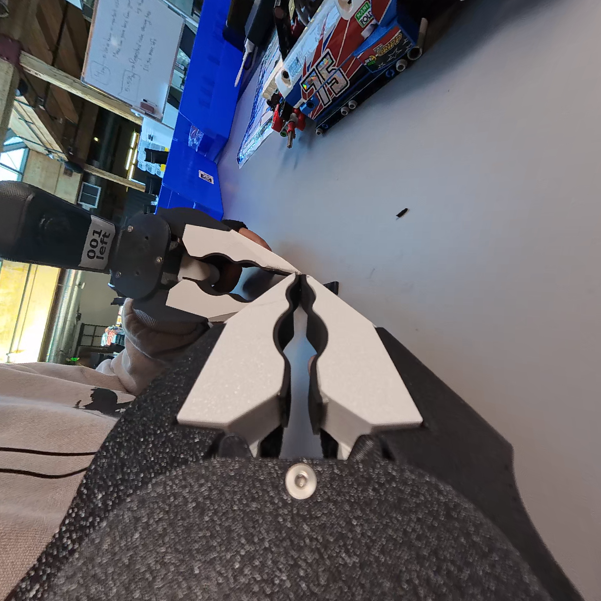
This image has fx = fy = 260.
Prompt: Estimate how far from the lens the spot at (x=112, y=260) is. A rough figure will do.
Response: 22 cm.

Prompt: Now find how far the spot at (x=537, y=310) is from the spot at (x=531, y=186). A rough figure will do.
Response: 4 cm.

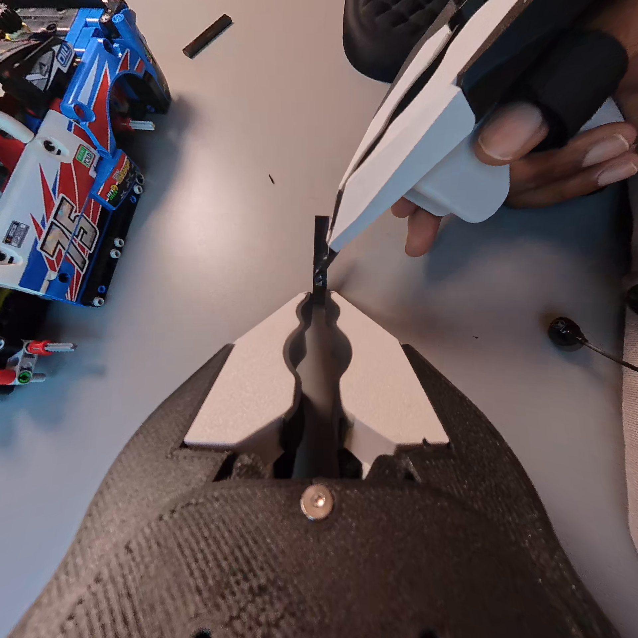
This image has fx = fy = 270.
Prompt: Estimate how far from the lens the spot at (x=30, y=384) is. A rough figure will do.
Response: 16 cm.

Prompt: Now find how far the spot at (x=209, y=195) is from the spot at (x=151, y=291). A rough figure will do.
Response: 7 cm.

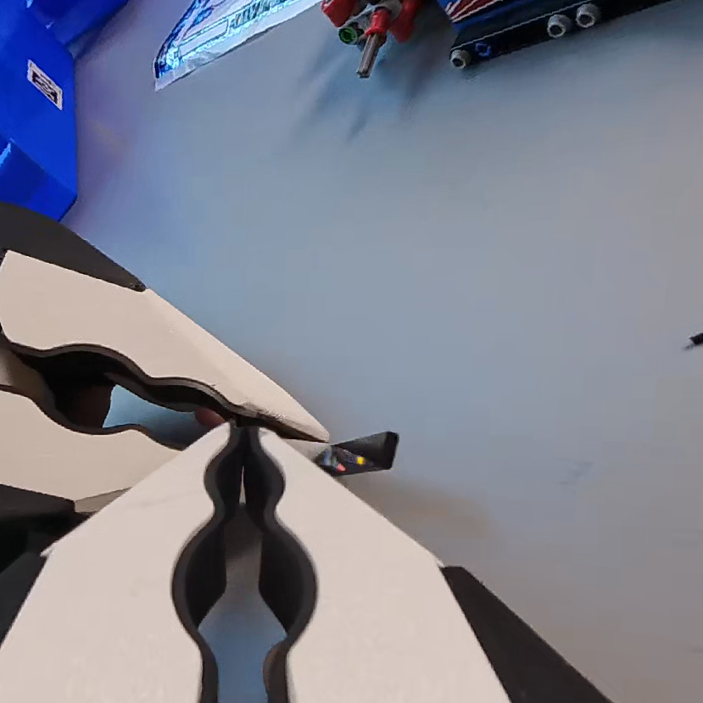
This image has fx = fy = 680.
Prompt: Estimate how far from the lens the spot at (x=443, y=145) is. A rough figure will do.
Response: 23 cm.

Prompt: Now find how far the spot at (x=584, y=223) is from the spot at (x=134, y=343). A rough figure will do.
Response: 11 cm.

